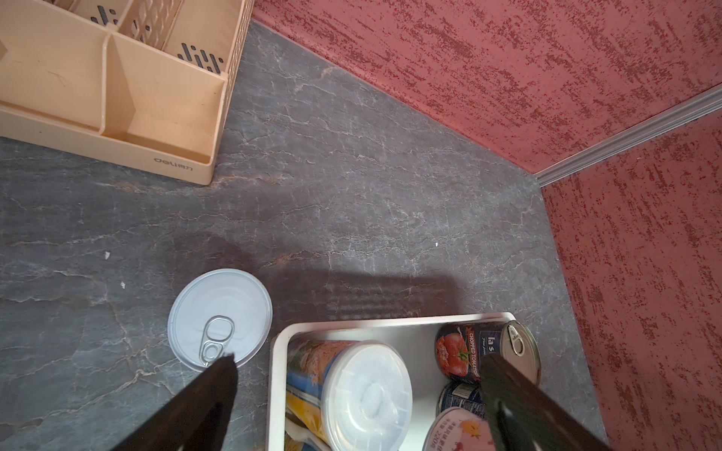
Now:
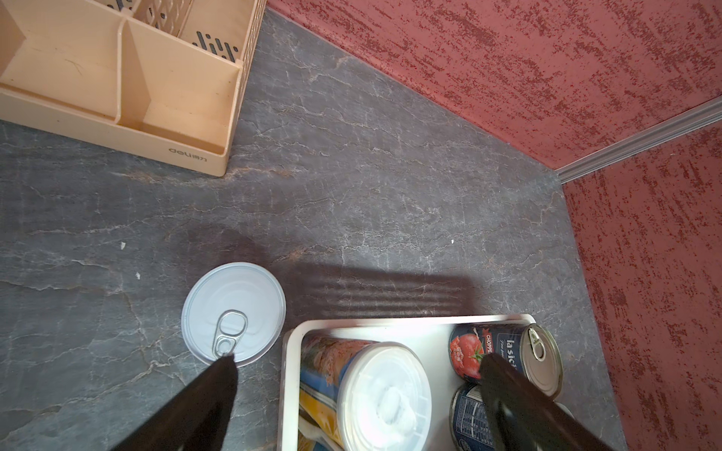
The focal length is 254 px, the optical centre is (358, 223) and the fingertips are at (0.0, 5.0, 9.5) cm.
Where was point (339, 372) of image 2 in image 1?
[323, 370]
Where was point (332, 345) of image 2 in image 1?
[318, 346]
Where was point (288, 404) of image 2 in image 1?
[274, 407]
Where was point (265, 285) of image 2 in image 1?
[252, 291]
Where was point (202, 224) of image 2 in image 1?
[188, 232]
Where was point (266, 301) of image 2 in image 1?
[252, 306]
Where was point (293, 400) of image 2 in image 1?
[279, 402]
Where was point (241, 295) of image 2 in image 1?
[227, 301]
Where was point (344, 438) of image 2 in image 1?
[328, 433]
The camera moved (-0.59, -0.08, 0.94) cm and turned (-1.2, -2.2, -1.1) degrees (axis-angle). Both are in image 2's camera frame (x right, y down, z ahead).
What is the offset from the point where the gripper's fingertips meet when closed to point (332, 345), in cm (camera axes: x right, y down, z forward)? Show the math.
Match in image 1: (318, 346)
Lens distortion: small
With the camera's turn undone = (318, 346) rotated by (1.2, 2.2, 1.1) degrees = (326, 338)
Disparity in y = 338 - 345 = -7 px, too small to triangulate
Depth ~ 19.8 cm
Right of the camera ~ -2.0 cm
Down from the camera ~ 8.9 cm
Offset = (right, down, depth) - fingertips = (-2.0, 8.9, 19.8) - (0.0, 5.0, 9.5) = (-2.0, 3.9, 10.3) cm
Between the fingers? no
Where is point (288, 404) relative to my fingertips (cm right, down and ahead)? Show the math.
Match in image 1: (274, 407)
Lens distortion: small
With the camera's turn undone = (274, 407) rotated by (1.2, 2.2, 1.1) degrees = (282, 395)
Disparity in y = 395 - 404 = -9 px, too small to triangulate
Depth ~ 18.1 cm
Right of the camera ~ -5.0 cm
Down from the camera ~ 12.1 cm
Offset = (right, down, depth) - fingertips = (-5.0, 12.1, 18.1) - (0.0, 5.0, 9.5) = (-5.0, 7.1, 8.6) cm
Between the fingers? no
